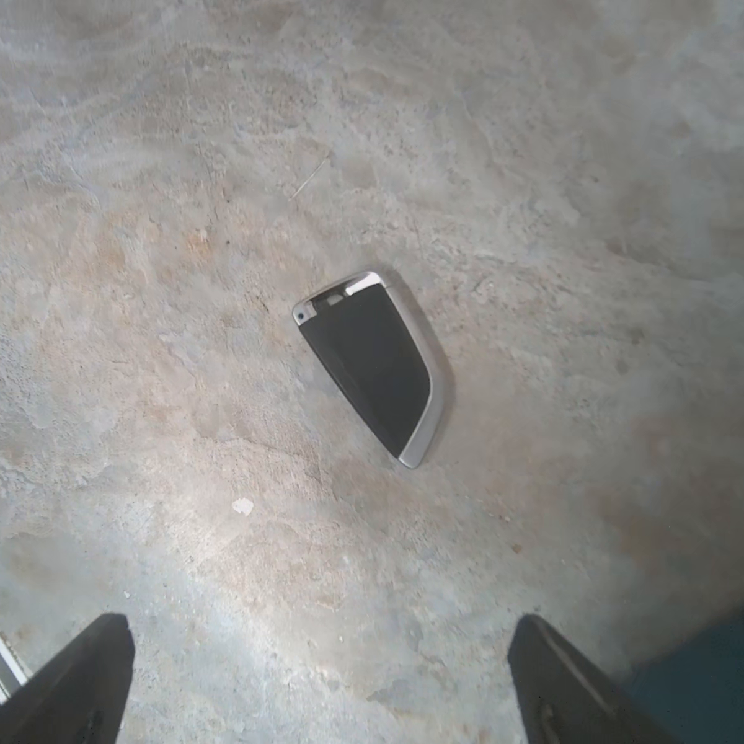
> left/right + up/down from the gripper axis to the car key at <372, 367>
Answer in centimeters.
2.0 cm to the right and 2.1 cm up.
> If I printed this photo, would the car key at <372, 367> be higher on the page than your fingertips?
Yes.
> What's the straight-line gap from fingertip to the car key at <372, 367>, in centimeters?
Around 9.4 cm.
